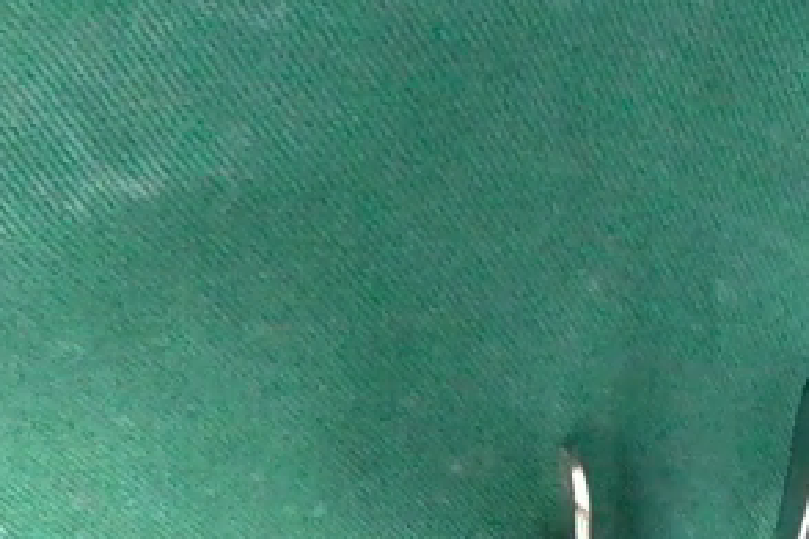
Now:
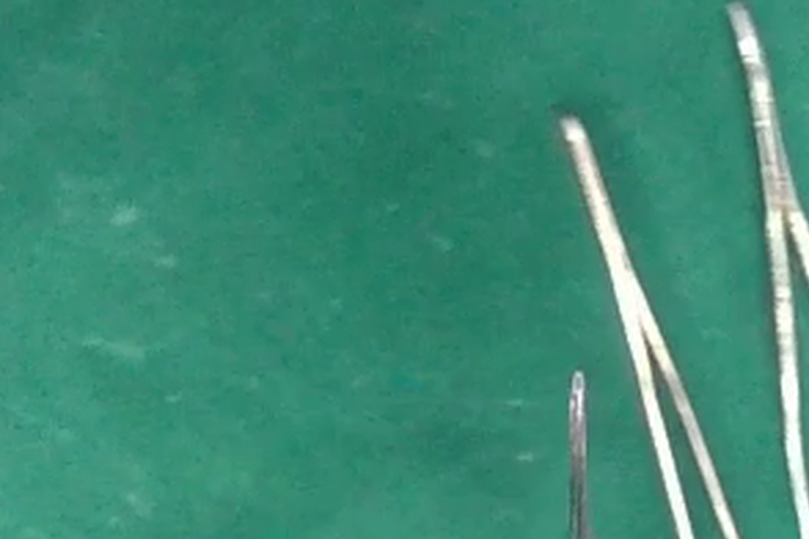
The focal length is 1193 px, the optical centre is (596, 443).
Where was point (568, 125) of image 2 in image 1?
[575, 458]
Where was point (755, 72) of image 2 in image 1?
out of view
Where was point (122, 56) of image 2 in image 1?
out of view
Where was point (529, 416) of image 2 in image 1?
out of view
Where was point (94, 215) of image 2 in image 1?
out of view
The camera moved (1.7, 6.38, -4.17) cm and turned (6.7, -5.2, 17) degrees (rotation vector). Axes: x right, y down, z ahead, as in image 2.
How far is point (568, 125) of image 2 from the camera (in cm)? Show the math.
Same point in image 1: (575, 458)
Lens distortion: small
With the camera's turn undone = (575, 458) rotated by (-6.7, 5.2, -17) degrees = (708, 586)
Disparity in y = 586 - 125 = 461 px
Pixels from centre = 586 - 443 = 143 px
Depth = (focal length * move down - pixels from centre * move ahead) / disparity = (1193 * 6.38 - 143 * (-4.17)) / 461 = (7611.34 - (-596.31)) / 461 = 8207.65 / 461 = 17.8 cm
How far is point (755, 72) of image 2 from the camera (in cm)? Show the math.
Same point in image 1: out of view, so can't triangulate
Estimated depth ~ 18.3 cm
